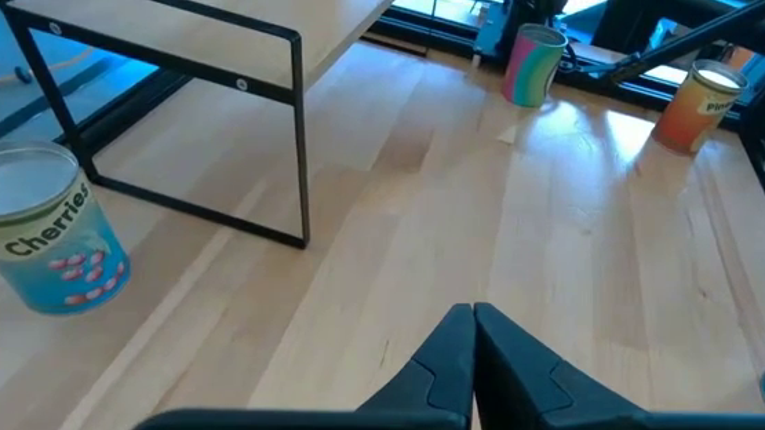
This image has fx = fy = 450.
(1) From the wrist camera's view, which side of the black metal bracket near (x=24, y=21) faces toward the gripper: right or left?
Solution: Right
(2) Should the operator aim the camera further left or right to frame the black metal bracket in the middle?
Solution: Left
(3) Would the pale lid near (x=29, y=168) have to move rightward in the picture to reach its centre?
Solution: Yes
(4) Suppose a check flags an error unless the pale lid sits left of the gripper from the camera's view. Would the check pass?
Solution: Yes
